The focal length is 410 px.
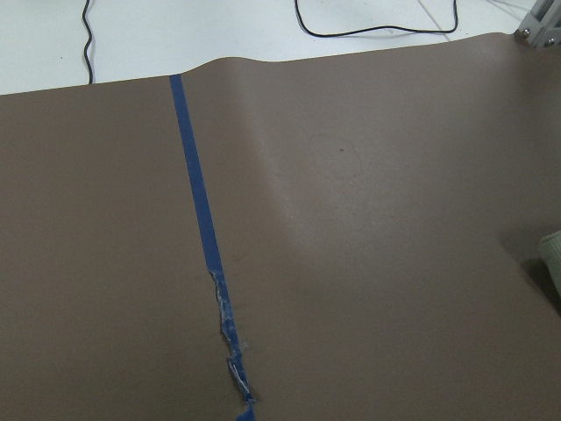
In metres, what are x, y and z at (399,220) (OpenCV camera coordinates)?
(0.088, 0.006, 0.304)

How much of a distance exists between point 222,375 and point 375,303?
0.108 meters

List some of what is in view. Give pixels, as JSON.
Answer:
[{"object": "shirt", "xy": [551, 263]}]

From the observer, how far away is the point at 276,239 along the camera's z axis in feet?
0.949

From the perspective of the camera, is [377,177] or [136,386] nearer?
[136,386]

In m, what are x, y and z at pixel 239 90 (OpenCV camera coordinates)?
(-0.037, -0.109, 0.364)

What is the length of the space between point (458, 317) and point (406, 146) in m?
0.147

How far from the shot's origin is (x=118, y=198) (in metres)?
0.298

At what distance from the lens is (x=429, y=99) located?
377 mm

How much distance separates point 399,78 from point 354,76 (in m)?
0.043

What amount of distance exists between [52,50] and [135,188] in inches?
13.81

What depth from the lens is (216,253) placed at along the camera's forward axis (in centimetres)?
28.1

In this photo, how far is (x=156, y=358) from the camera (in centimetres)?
24.2

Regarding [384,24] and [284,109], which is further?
[384,24]

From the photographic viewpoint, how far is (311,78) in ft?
1.249

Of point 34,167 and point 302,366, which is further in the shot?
point 34,167

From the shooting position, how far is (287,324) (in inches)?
10.14

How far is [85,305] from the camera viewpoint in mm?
255
